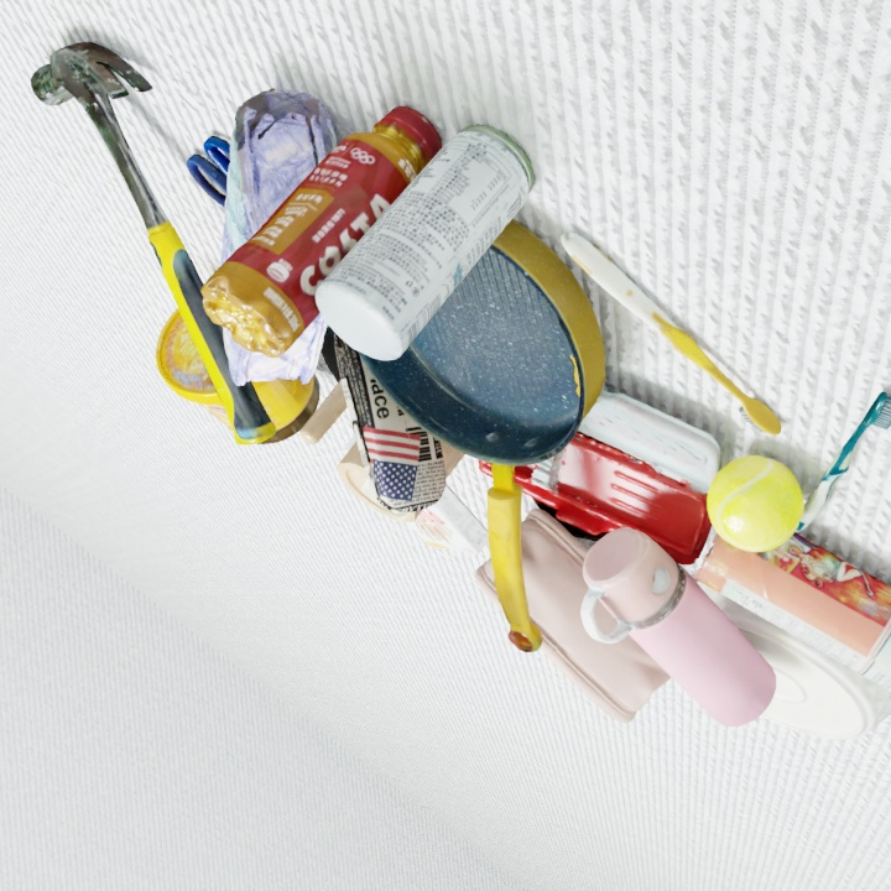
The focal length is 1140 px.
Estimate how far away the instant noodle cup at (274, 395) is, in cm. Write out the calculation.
Opposite edges: (157, 343), (311, 416)
True span parallel to the image plane ~ 15.3 cm
Apparent span = sqrt((311 - 157)**2 + (416 - 343)**2) = 170 px
Depth = focal length * true span / apparent span = 1140 * 15.3 / 170 = 102.6 cm
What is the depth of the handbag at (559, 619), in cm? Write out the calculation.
Opposite edges: (522, 521), (634, 717)
True span parallel to the image plane ~ 21.3 cm
Apparent span = sqrt((634 - 522)**2 + (717 - 521)**2) = 226 px
Depth = focal length * true span / apparent span = 1140 * 21.3 / 226 = 107.4 cm
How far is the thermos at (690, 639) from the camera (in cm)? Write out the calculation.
Opposite edges: (589, 549), (757, 718)
True span parallel to the image plane ~ 18.4 cm
Apparent span = sqrt((757 - 589)**2 + (718 - 549)**2) = 238 px
Depth = focal length * true span / apparent span = 1140 * 18.4 / 238 = 88.1 cm
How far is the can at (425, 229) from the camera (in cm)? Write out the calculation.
Opposite edges: (517, 144), (342, 340)
True span parallel to the image plane ~ 15.1 cm
Apparent span = sqrt((517 - 342)**2 + (340 - 144)**2) = 263 px
Depth = focal length * true span / apparent span = 1140 * 15.1 / 263 = 65.5 cm
